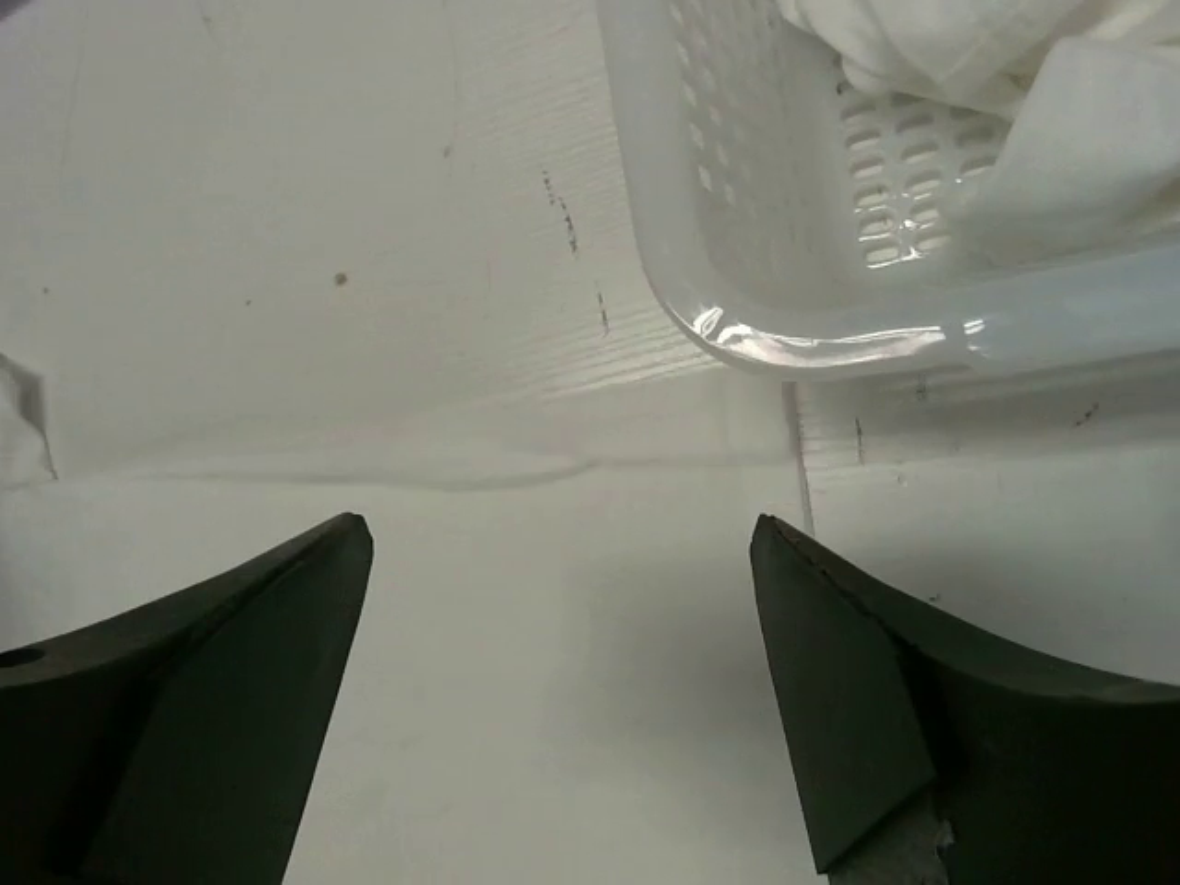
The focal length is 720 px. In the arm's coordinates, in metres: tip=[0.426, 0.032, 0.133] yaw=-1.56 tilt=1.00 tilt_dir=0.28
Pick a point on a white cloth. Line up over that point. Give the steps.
White cloth: pixel (1083, 72)
Spot straight below the gripper: (700, 520)
Error right in the picture ≈ 0.105 m
Error up in the picture ≈ 0.102 m
Picture right, in the arm's axes = (cos(yaw), sin(yaw)) = (cos(-1.56), sin(-1.56)) = (0.011, -1.000)
Picture up, in the arm's axes = (-sin(yaw), cos(yaw)) = (1.000, 0.011)
Move = error right · picture right + error up · picture up = 0.105 · (0.011, -1.000) + 0.102 · (1.000, 0.011) = (0.103, -0.104) m
New position = tip + move = (0.426, 0.032) + (0.103, -0.104) = (0.529, -0.072) m
Distance to move = √(0.103² + (-0.104)²) = 0.146 m
Already lined up (within 0.02 m)? 0.146 ≥ 0.02, so no
